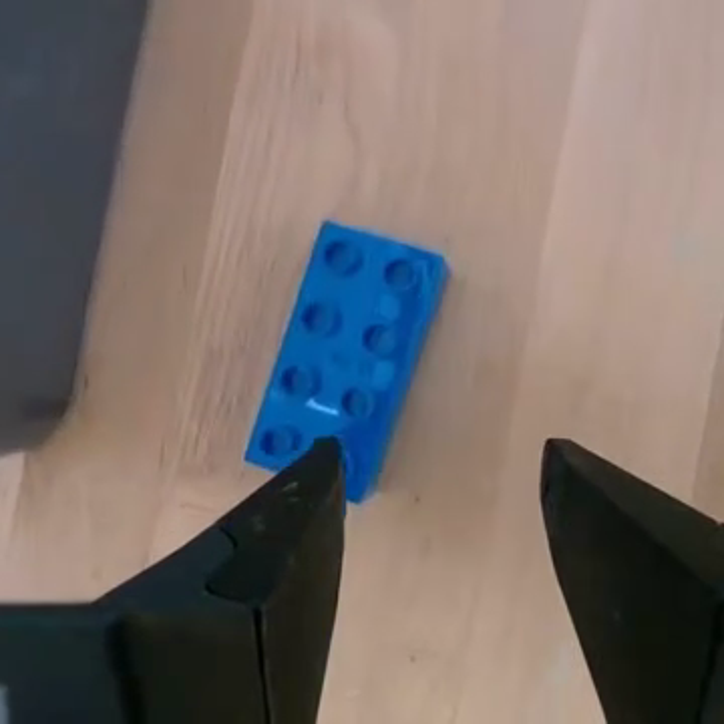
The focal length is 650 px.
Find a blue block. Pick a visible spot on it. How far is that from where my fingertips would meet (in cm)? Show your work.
Where the fingertips would meet: pixel (444, 482), depth ≈ 11.0 cm
Blue block: pixel (367, 302), depth ≈ 15.6 cm
Ahead = object depth - fingertip depth = 15.6 - 11.0 = 4.6 cm
Right of the fingertips ≈ -1.4 cm
Down from the fingertips ≈ -3.5 cm
Distance = sqrt(ahead^2 + right^2 + down^2) = sqrt(4.6^2 + (-1.4)^2 + (-3.5)^2) = 5.9 cm
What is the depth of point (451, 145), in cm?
17.3
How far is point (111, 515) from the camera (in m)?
0.189
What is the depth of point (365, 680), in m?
0.172
